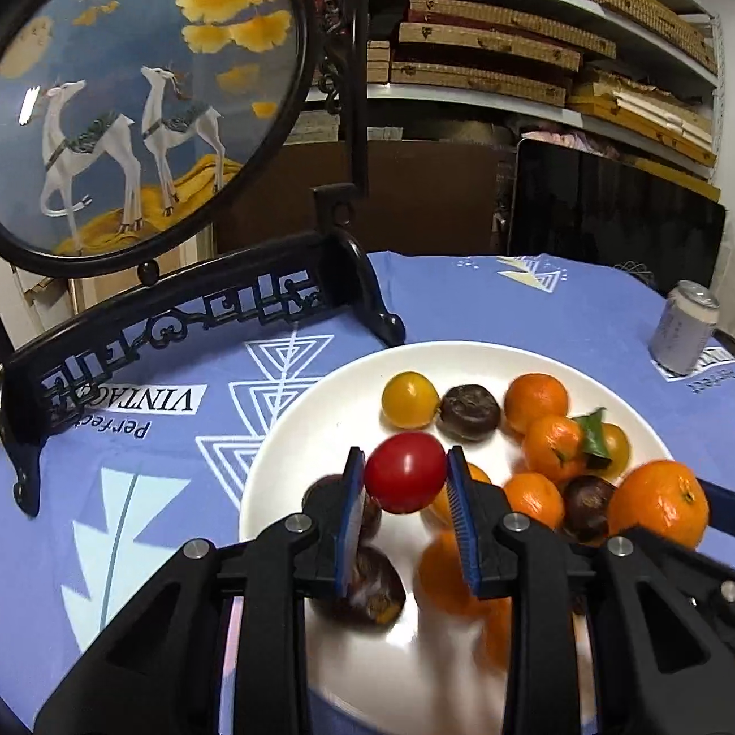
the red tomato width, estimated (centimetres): 3.0
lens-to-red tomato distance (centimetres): 10.8
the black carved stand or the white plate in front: white plate
